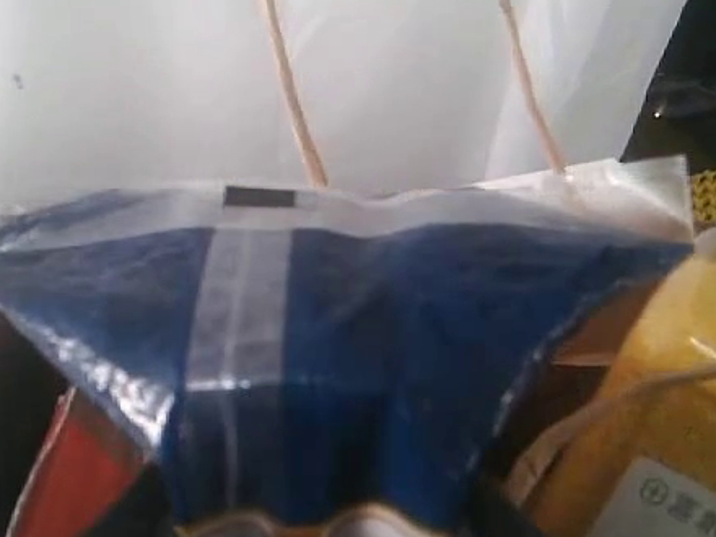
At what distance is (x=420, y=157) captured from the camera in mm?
775

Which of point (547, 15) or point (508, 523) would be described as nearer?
point (508, 523)

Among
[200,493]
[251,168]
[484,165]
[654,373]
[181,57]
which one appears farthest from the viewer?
[484,165]

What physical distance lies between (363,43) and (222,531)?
0.618 meters

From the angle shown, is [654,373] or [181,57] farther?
[181,57]

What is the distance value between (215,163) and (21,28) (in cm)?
19.2

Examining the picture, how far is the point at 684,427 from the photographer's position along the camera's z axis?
0.157 m

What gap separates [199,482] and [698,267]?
5.15 inches

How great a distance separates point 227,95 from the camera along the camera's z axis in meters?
0.634

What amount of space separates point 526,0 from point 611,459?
60.1 centimetres

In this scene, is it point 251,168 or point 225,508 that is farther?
point 251,168

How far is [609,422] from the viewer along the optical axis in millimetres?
169

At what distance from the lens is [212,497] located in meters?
0.080

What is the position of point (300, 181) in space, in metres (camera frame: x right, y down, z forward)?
(-0.053, -0.079, 0.726)

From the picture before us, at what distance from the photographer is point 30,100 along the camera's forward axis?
0.563 meters

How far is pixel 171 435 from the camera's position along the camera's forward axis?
7.8 centimetres

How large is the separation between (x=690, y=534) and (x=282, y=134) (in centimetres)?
55.7

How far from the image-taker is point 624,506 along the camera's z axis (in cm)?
17.5

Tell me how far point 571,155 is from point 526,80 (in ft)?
0.439

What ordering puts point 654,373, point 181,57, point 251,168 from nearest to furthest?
point 654,373 < point 181,57 < point 251,168

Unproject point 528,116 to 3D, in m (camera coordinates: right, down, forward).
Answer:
(0.163, -0.147, 0.788)

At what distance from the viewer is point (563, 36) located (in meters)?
0.739

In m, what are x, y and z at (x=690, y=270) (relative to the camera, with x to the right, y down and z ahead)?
(0.069, 0.000, 0.174)
